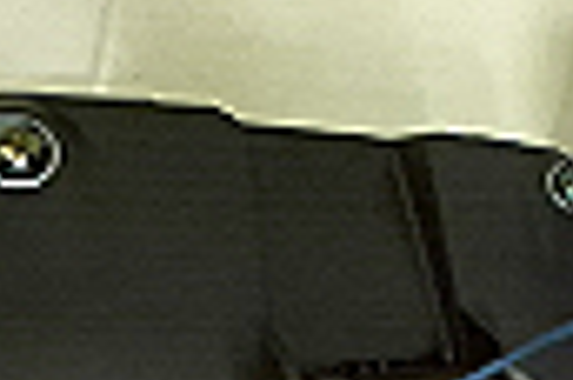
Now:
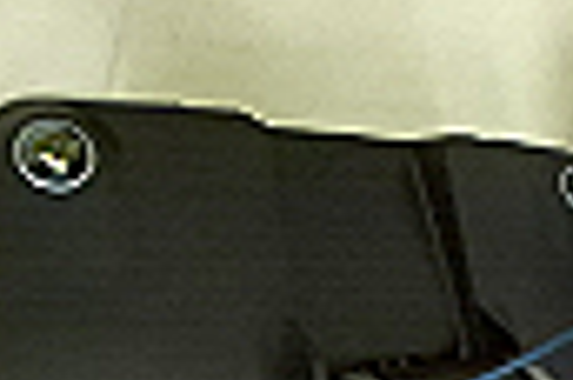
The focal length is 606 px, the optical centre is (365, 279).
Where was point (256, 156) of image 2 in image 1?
[231, 153]
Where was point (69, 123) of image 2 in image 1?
[32, 117]
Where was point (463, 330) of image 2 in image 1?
[443, 331]
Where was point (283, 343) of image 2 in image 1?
[255, 347]
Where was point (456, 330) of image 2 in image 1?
[436, 331]
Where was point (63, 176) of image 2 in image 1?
[24, 174]
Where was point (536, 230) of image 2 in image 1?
[521, 229]
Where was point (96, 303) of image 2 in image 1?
[58, 306]
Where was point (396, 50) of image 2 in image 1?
[382, 43]
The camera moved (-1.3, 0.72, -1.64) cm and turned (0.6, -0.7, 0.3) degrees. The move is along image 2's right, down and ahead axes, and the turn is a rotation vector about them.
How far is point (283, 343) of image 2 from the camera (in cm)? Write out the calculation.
In image 1: (255, 347)
Lens distortion: small
Without the rotation = (255, 347) rotated by (-0.6, 0.7, -0.3) degrees = (263, 354)
Shift in x = 263 - 283 = -20 px
Pixels from centre = 263 - 365 = -102 px
Depth = (focal length × move right - pixels from centre × move ahead) / shift = (606 × (-1.3) - (-102) × (-1.64)) / (-20) = (-787.8 - 167.28) / (-20) = -955.08 / (-20) = 47.8 cm
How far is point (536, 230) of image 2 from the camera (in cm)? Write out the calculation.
In image 1: (521, 229)
Lens distortion: small
Without the rotation = (521, 229) rotated by (-0.6, 0.7, -0.3) degrees = (529, 234)
Shift in x = 529 - 536 = -7 px, too small to triangulate
Estimated depth ≈ 65.7 cm
